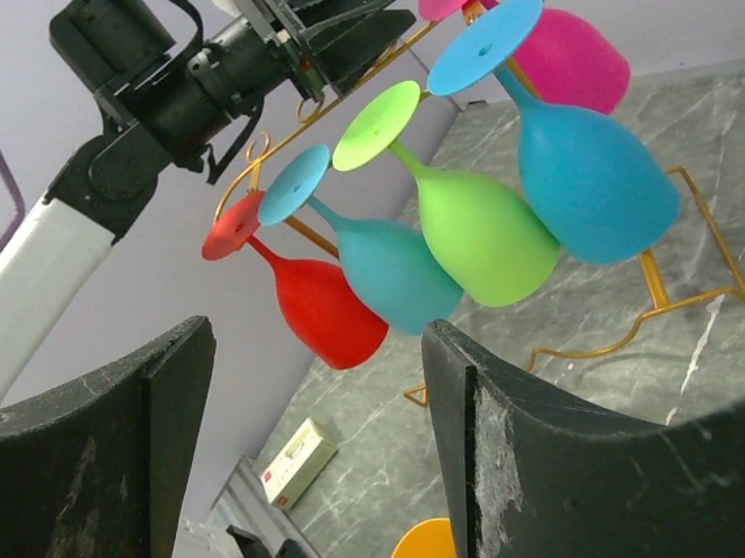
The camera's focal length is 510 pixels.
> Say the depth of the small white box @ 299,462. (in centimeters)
67.5 centimeters.
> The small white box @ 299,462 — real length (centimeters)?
11.8 centimeters.
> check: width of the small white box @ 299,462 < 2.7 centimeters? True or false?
False.
